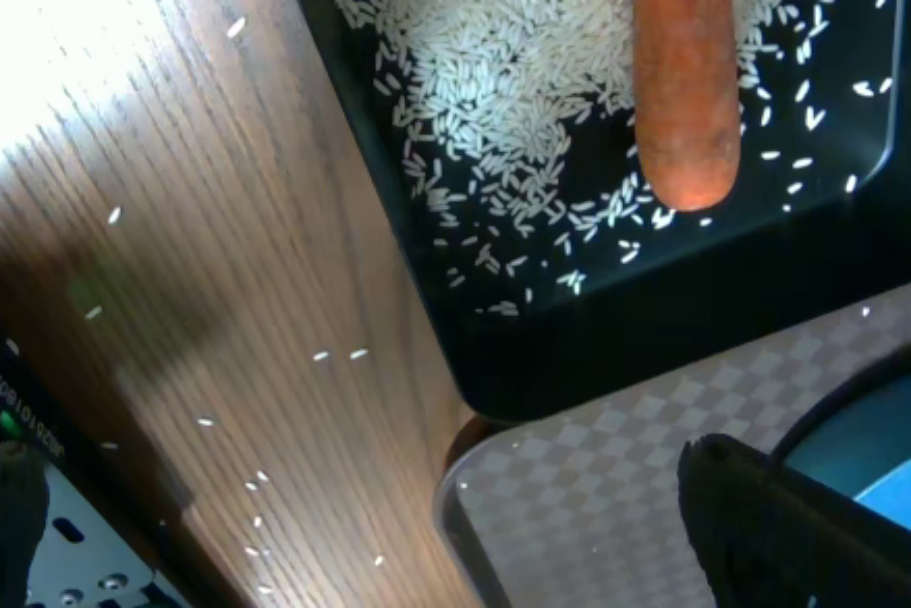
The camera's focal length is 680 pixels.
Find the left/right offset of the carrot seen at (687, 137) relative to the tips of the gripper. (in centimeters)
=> Should be 9.3 centimeters right.
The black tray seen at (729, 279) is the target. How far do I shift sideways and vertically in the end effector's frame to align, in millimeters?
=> In the gripper's own frame, pointing the fingers straight at the black tray seen at (729, 279) calls for a shift of 133 millimeters right and 49 millimeters down.
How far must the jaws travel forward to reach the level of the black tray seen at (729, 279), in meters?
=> 0.141 meters more.
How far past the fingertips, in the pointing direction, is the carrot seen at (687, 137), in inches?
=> It's 4.5 inches.
